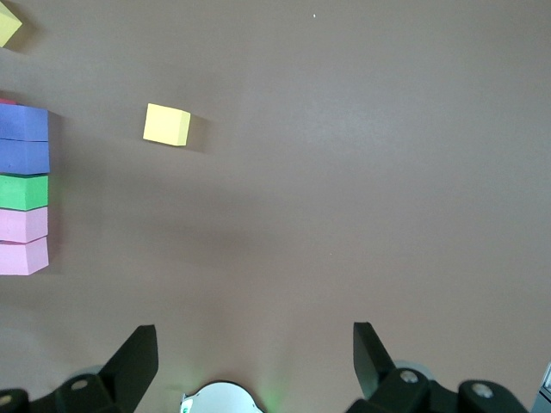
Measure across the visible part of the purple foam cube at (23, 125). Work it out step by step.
Actual size ≈ 6.0 cm
Edge pixels: (23, 140), (24, 106)
Size in pixels = √((24 − 23)² + (140 − 106)²) = 34 px
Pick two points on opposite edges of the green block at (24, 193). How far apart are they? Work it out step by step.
Actual size ≈ 6.2 cm
Edge pixels: (24, 176), (24, 210)
Size in pixels = 210 − 176 = 34 px
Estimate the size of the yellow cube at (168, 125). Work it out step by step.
Actual size ≈ 7.4 cm
Edge pixels: (145, 121), (188, 129)
Size in pixels = √((188 − 145)² + (129 − 121)²) = 44 px
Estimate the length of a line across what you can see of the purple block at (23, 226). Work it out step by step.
Actual size ≈ 5.9 cm
Edge pixels: (23, 211), (24, 242)
Size in pixels = √((24 − 23)² + (242 − 211)²) = 31 px
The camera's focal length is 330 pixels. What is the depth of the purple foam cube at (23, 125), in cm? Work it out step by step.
Depth = focal length × actual size / size in pixels = 330 × 6.0 / 34 = 58.2 cm
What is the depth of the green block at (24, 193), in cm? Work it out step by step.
Depth = focal length × actual size / size in pixels = 330 × 6.2 / 34 = 60.2 cm
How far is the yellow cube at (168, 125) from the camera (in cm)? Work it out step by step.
Depth = focal length × actual size / size in pixels = 330 × 7.4 / 44 = 55.5 cm
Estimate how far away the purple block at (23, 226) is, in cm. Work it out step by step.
Depth = focal length × actual size / size in pixels = 330 × 5.9 / 31 = 62.8 cm
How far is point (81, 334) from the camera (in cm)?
71.9
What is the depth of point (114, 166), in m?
0.652
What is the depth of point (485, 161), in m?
0.646
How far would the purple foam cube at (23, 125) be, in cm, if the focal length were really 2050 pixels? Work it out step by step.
Depth = focal length × actual size / size in pixels = 2050 × 6.0 / 34 = 361.8 cm
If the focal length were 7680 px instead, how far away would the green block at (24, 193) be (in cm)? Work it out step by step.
Depth = focal length × actual size / size in pixels = 7680 × 6.2 / 34 = 1400.5 cm
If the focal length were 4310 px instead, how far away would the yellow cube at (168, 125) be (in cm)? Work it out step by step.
Depth = focal length × actual size / size in pixels = 4310 × 7.4 / 44 = 724.9 cm
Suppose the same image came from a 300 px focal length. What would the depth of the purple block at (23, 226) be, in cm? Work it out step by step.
Depth = focal length × actual size / size in pixels = 300 × 5.9 / 31 = 57.1 cm
